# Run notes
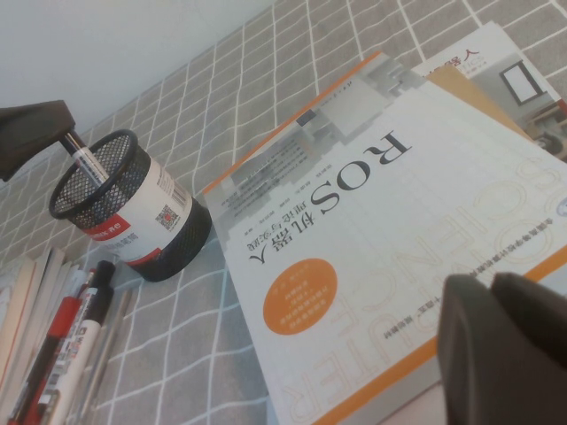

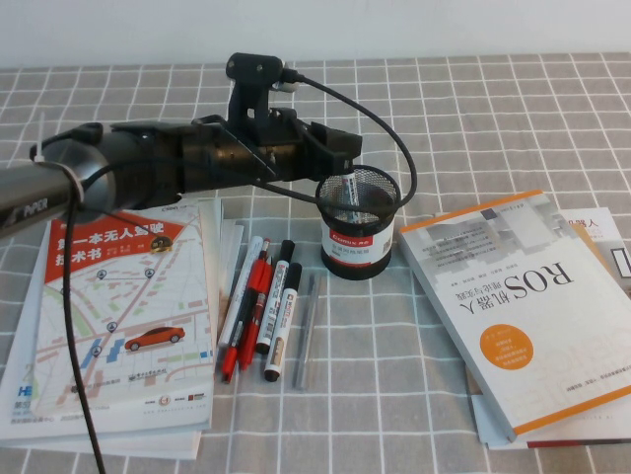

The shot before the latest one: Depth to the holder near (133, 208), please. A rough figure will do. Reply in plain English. 41 cm.
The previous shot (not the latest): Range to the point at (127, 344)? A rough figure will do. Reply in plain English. About 43 cm from the camera.
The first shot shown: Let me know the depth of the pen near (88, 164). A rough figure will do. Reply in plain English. It's roughly 41 cm from the lens.
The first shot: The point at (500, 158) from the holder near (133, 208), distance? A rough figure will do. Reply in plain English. It's about 26 cm.
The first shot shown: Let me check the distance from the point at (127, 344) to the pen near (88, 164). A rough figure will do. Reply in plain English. Just about 15 cm.
